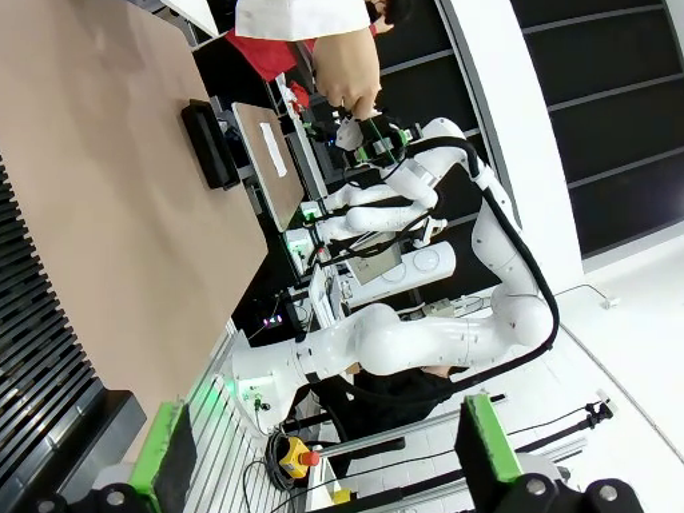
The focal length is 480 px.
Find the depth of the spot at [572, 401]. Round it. 339 cm.
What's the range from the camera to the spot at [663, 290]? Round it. 404 cm.
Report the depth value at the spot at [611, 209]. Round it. 492 cm.
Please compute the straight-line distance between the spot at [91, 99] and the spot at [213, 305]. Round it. 35 cm.
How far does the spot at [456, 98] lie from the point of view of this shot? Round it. 468 cm.
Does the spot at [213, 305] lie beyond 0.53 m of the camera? Yes.
